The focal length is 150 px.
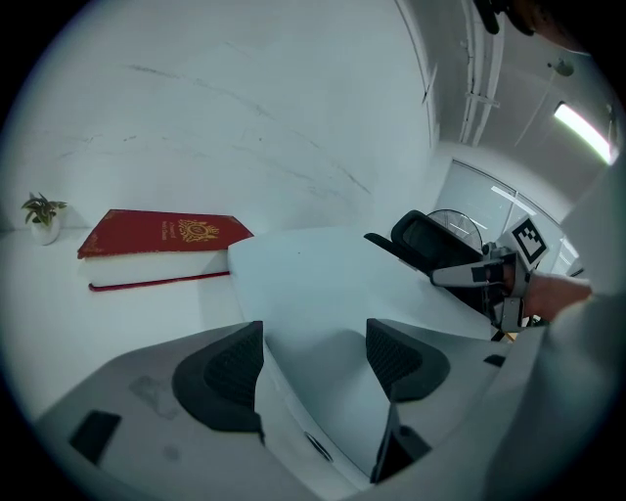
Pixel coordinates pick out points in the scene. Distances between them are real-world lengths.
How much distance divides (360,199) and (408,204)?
4.531 ft

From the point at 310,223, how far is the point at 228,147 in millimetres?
386

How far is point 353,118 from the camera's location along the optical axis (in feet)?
1.446

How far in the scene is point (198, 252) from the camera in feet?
0.566

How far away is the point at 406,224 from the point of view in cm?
46.5

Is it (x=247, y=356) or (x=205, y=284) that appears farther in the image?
(x=205, y=284)

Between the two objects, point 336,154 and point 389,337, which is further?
point 336,154

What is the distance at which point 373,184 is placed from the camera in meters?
0.785

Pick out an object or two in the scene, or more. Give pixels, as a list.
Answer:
- cover (333, 283)

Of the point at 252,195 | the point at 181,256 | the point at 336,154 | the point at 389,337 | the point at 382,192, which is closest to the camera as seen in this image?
the point at 389,337

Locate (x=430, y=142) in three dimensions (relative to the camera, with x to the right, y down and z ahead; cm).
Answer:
(140.6, -129.4, 128.3)

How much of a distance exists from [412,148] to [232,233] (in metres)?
1.437

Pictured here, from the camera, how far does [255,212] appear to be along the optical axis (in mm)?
393

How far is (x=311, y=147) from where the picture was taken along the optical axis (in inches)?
15.83

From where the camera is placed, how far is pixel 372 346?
0.079 metres

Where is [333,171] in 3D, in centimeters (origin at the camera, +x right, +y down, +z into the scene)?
(6.8, -29.2, 52.1)

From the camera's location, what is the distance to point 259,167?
33.4 cm

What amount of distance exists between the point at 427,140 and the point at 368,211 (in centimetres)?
133.2
